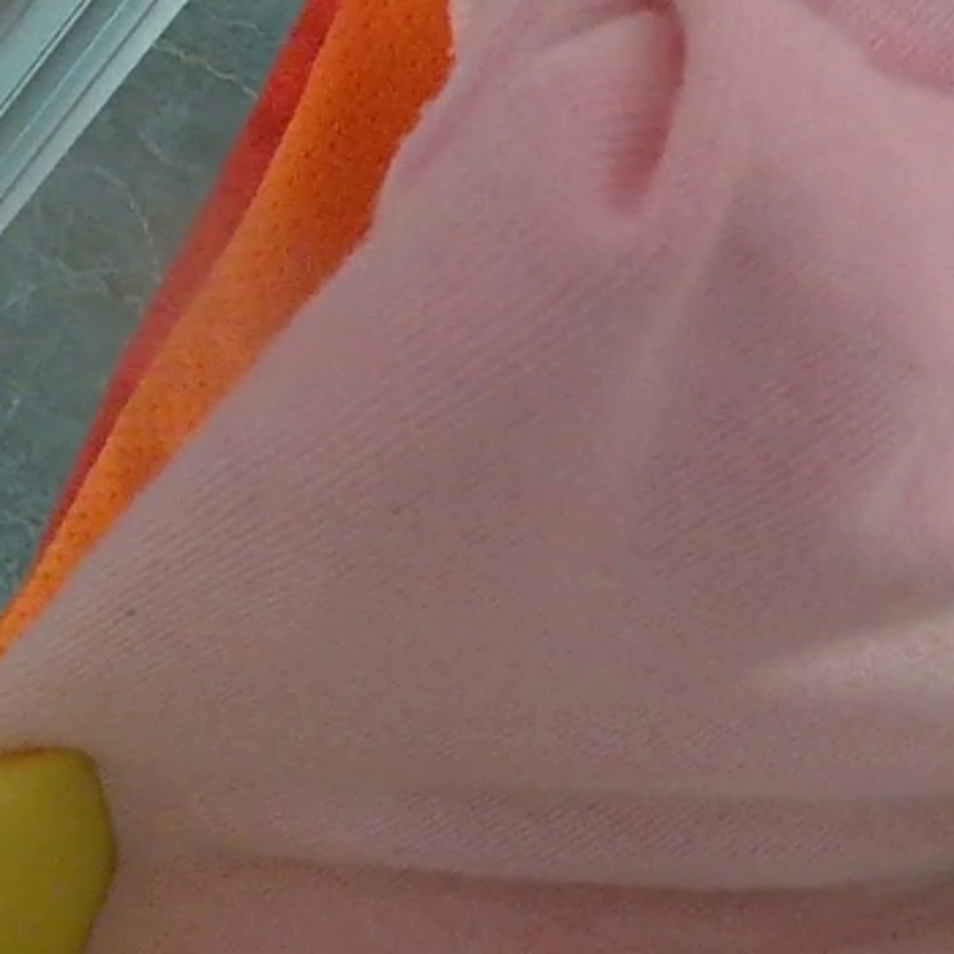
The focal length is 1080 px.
Where is the pink cloth at x=895, y=363 left-right relative to the gripper fingers, and how far? Tell me briefly.
Answer:
Roughly 0.015 meters to the right.
What's the z-distance of the pink cloth at x=895, y=363 from the camera? Answer in a sentence.
Answer:
I'd say 0.058 meters.
In the camera's picture, would you move the gripper up or down to point at the pink cloth at x=895, y=363? Answer in a sentence.
Answer:
The gripper should go up.
